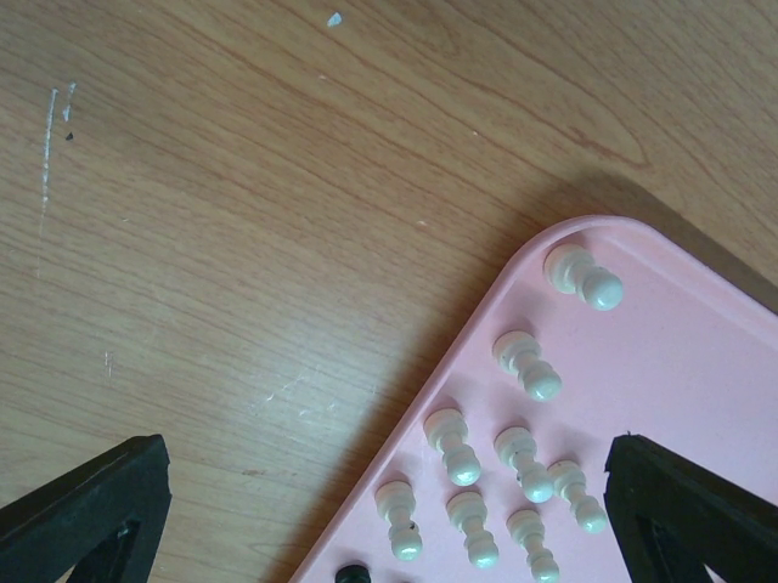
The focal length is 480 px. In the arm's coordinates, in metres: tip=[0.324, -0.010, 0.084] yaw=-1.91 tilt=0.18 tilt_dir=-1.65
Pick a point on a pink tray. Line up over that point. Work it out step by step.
Pink tray: pixel (676, 367)
Spot straight below the gripper: (351, 316)
Error right in the image ~ 0.130 m
Error up in the image ~ -0.031 m
Image right, in the arm's axes = (cos(yaw), sin(yaw)) = (cos(-1.91), sin(-1.91)) = (-0.333, -0.943)
Image up, in the arm's axes = (-sin(yaw), cos(yaw)) = (0.943, -0.333)
Move = error right * image right + error up * image up = 0.130 * (-0.333, -0.943) + (-0.031) * (0.943, -0.333) = (-0.073, -0.112) m
Target = tip + move = (0.324, -0.010) + (-0.073, -0.112) = (0.251, -0.122) m
Length of the move = sqrt((-0.073)**2 + (-0.112)**2) = 0.134 m
Lined up before moving (within 0.02 m)? 0.134 >= 0.02, so no
